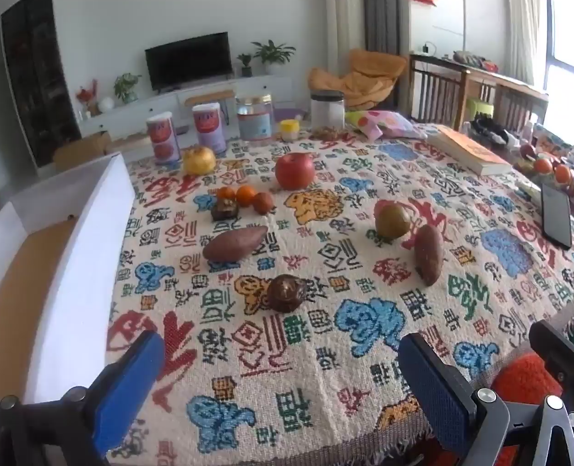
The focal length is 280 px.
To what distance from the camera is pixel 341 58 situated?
7.960 feet

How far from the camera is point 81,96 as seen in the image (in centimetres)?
214.6

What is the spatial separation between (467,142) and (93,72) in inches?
128.39

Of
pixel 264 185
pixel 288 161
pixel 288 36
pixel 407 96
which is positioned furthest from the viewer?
pixel 288 36

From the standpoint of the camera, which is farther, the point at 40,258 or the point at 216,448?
the point at 40,258

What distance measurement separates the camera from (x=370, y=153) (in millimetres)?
587

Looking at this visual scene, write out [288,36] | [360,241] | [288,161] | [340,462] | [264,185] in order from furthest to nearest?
1. [288,36]
2. [264,185]
3. [288,161]
4. [360,241]
5. [340,462]

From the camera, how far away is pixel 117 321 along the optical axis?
0.276 meters

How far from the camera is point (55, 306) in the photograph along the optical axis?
0.579 ft

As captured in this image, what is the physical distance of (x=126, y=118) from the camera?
2398mm

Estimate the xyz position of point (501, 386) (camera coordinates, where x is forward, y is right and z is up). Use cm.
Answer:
(18.1, 20.7, -14.1)

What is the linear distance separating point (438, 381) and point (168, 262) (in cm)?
34.8

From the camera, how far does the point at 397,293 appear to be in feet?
0.959

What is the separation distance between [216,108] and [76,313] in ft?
1.659

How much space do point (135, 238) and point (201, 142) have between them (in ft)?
0.995

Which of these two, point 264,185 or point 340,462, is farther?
point 264,185

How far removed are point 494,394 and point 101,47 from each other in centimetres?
339.9

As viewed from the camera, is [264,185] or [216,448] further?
[264,185]

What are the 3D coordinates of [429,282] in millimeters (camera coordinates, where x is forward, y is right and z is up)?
(290, 163, -54)

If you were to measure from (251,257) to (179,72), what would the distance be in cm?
284.1

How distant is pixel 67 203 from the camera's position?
442 mm

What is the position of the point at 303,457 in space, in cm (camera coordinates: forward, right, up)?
(17.0, 1.4, -17.6)

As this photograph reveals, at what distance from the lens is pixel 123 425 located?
61 millimetres
